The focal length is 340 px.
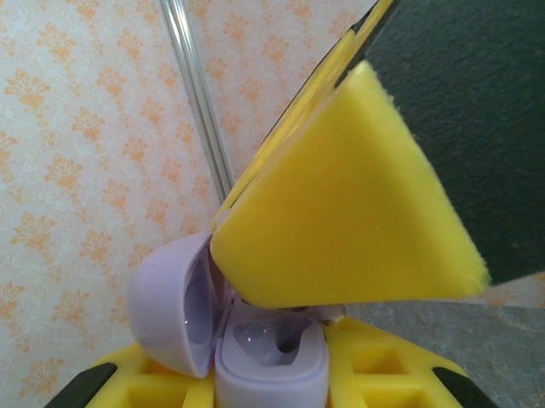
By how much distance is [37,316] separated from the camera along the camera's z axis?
0.453 m

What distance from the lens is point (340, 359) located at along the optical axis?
0.063 meters

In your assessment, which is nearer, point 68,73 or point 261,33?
point 68,73

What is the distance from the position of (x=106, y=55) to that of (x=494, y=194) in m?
0.659

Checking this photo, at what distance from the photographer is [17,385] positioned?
42.9cm

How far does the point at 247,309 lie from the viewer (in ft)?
0.242

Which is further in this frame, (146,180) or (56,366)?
(146,180)

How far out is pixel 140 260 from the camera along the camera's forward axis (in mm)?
609

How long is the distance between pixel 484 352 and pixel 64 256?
65.4 cm

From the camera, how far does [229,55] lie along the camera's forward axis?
702mm

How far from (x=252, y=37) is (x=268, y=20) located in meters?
0.046

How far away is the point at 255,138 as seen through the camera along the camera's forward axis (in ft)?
2.459

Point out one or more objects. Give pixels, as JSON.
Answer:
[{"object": "open lilac case", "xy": [272, 364]}]

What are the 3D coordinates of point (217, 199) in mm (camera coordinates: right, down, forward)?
(-124, -13, 817)

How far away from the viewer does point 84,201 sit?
52.3 centimetres

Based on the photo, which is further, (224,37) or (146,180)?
(224,37)

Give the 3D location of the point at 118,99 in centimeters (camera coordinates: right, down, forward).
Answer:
(-26.3, -18.7, 58.6)

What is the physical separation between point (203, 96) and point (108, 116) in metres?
0.236
